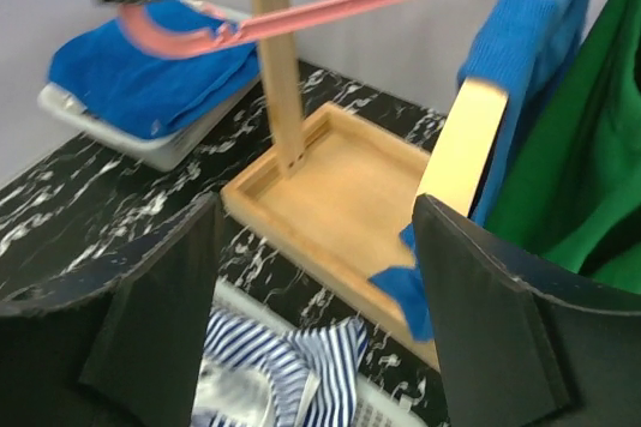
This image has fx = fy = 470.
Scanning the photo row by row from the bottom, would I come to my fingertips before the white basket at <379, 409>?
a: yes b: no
b
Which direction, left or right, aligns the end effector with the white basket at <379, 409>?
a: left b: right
b
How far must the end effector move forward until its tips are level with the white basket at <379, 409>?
0.7 centimeters.
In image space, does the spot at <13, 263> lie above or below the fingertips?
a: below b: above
a
